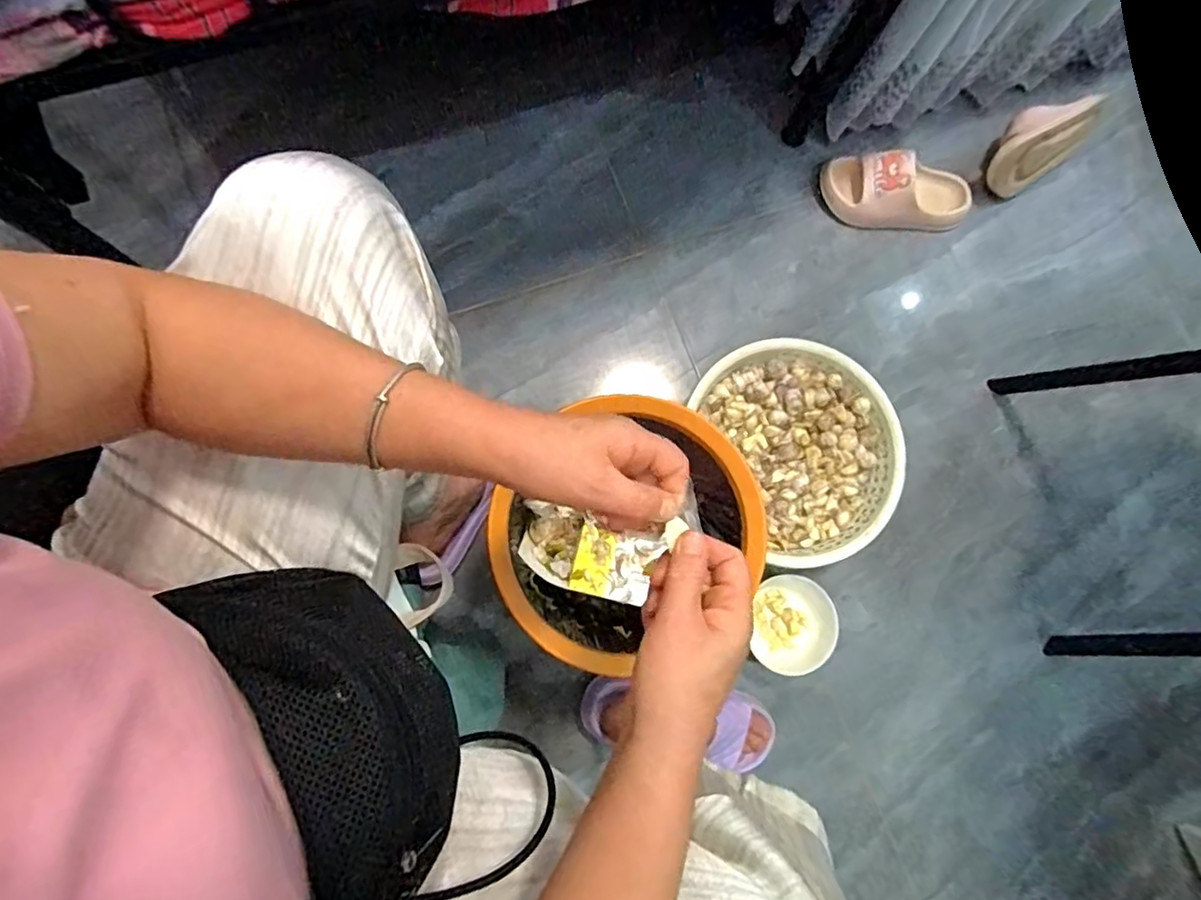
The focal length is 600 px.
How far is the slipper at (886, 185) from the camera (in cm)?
93.0
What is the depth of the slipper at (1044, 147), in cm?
94.9
